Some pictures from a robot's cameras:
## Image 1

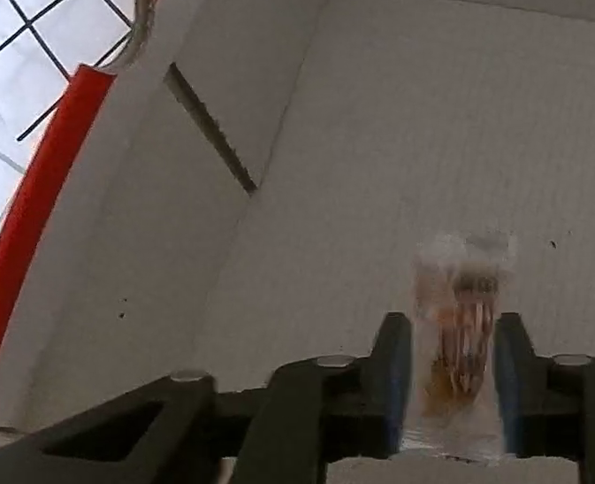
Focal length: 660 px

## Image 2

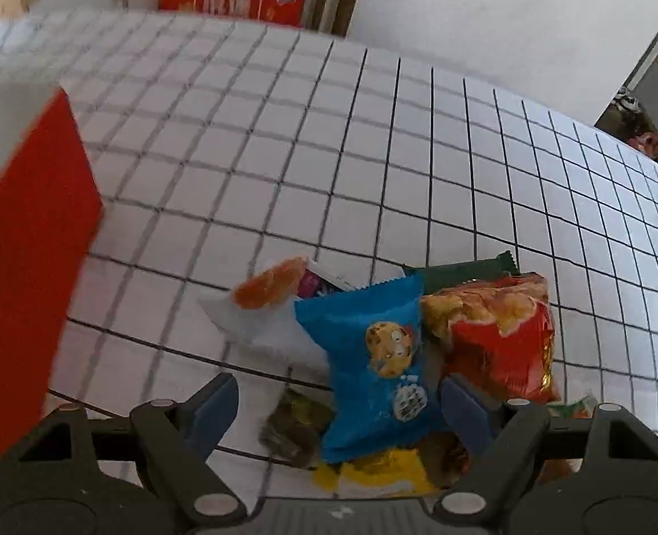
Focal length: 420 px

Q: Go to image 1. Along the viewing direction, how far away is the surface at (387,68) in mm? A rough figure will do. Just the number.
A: 242
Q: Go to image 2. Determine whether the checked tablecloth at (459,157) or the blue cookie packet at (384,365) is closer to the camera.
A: blue cookie packet
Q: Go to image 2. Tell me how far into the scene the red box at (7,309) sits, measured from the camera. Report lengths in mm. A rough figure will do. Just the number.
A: 157
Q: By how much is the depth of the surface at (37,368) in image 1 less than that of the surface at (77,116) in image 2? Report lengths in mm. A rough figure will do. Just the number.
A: 168
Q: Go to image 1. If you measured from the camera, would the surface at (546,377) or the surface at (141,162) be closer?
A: surface at (546,377)
